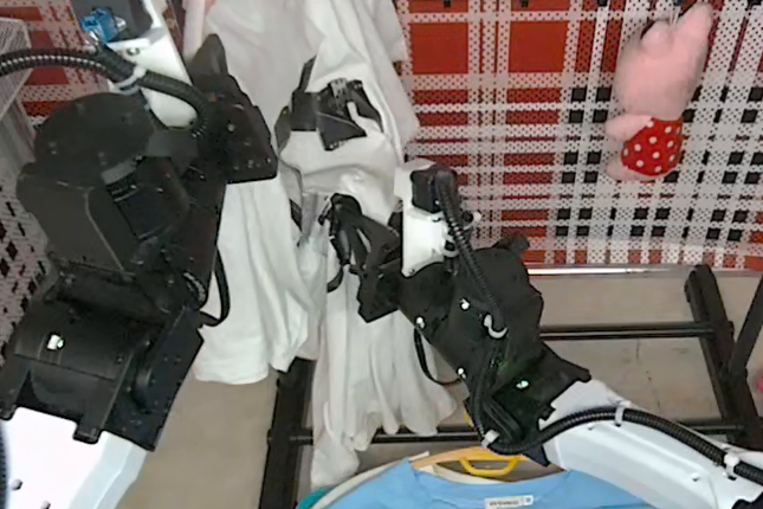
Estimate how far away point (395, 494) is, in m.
0.88
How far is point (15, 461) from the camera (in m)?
0.42
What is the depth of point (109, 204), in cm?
41.4
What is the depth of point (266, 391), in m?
1.09
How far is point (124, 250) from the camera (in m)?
0.43
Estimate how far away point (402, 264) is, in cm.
72.9
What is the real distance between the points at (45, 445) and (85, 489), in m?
0.03
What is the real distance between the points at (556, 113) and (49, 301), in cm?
76.3
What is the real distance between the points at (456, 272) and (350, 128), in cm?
24.4
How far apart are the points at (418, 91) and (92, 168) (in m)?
0.71
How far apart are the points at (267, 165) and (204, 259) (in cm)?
9.3
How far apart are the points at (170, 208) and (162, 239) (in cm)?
1.7
